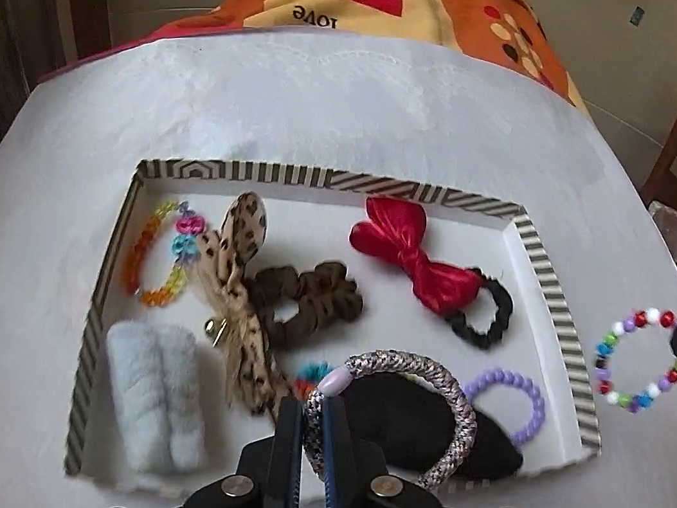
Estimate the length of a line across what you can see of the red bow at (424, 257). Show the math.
Physical size ≈ 10.4 cm
Edges: (366, 210), (475, 298)
Size in the image = √((475 - 366)² + (298 - 210)²) = 140 px
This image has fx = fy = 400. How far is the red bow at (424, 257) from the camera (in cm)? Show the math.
Depth = focal length · physical size / size in the image = 400 · 10.4 / 140 = 29.7 cm
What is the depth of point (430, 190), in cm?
30.3
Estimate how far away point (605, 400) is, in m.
0.270
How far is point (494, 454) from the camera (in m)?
0.182
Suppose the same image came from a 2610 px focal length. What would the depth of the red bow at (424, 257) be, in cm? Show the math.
Depth = focal length · physical size / size in the image = 2610 · 10.4 / 140 = 193.9 cm
